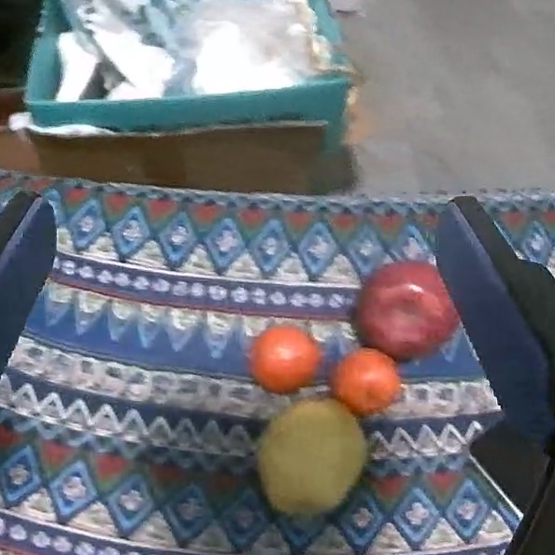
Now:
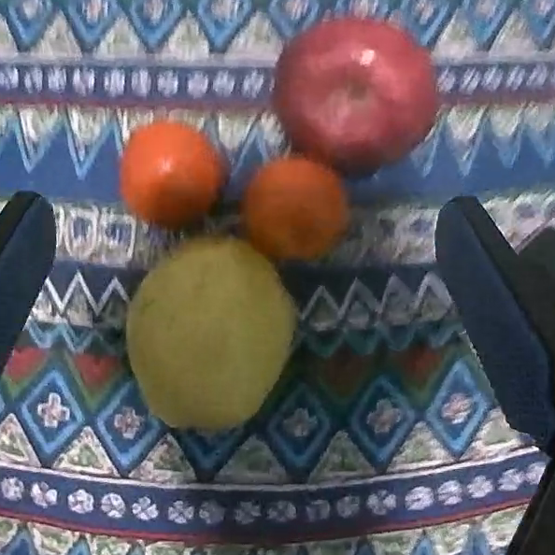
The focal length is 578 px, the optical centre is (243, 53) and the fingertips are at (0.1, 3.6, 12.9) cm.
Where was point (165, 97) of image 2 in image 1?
[276, 307]
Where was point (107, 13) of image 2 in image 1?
[236, 247]
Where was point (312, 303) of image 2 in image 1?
[372, 441]
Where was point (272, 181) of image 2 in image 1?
[349, 364]
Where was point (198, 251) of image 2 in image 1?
[303, 407]
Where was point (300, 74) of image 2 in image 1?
[372, 298]
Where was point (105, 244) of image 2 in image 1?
[232, 401]
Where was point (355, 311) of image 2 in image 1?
[400, 447]
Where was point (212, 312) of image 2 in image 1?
[319, 439]
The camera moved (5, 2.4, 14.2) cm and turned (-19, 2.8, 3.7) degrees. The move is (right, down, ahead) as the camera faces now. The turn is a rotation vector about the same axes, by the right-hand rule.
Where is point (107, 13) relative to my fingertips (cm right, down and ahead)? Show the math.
Same point in image 1: (236, 247)
Lens distortion: small
Without the rotation = (236, 247) rotated by (19, -2.8, -3.7) degrees = (214, 50)
Disparity in x = 214 - 107 = 107 px
Pixels from centre = 214 - 243 = -29 px
Depth = (focal length * move right - pixels from centre * move ahead) / disparity = (578 * 5 - (-29) * 14.2) / 107 = (2890 - (-411.8)) / 107 = 3301.8 / 107 = 30.9 cm
Right of the camera ~ -7.4 cm
Down from the camera ~ -2.2 cm
Offset = (right, down, depth) - fingertips = (-7.4, -2.2, 30.9) - (0.1, 3.6, 12.9) = (-7.5, -5.8, 18.0) cm
Is that point where the fingertips would close? no
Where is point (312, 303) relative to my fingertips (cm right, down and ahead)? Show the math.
Same point in image 1: (372, 441)
Lens distortion: too large to triangulate
Estimated depth ~ 24.0 cm
Right of the camera ~ 3.1 cm
Down from the camera ~ 11.2 cm
Offset = (right, down, depth) - fingertips = (3.1, 11.2, 24.0) - (0.1, 3.6, 12.9) = (3.0, 7.6, 11.1) cm
Is that point where the fingertips would close? no
